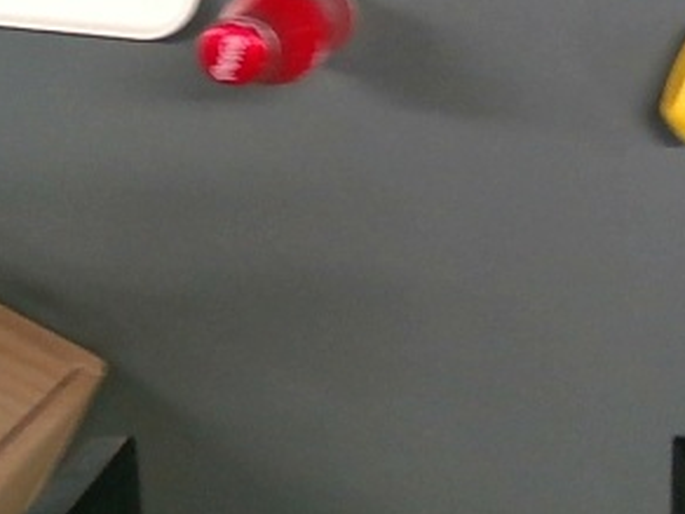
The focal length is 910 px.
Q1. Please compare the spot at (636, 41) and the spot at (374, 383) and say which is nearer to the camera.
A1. The spot at (636, 41).

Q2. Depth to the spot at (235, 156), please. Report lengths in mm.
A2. 582 millimeters.

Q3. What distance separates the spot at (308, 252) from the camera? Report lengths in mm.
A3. 599 millimeters.

